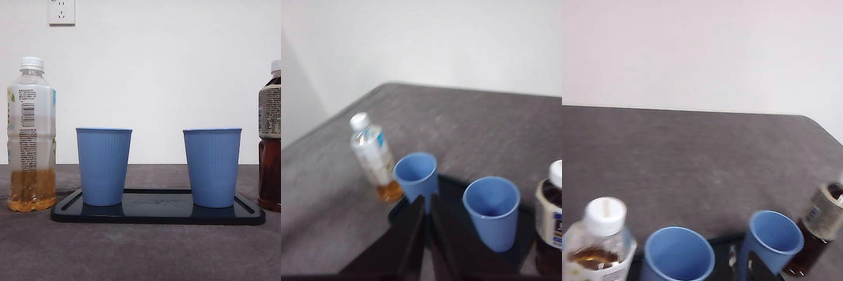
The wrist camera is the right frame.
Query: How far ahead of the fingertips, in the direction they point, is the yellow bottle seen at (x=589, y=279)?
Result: I'd say 15.0 cm.
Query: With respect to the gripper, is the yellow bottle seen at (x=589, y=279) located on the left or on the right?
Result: Left, as far as I can tell.
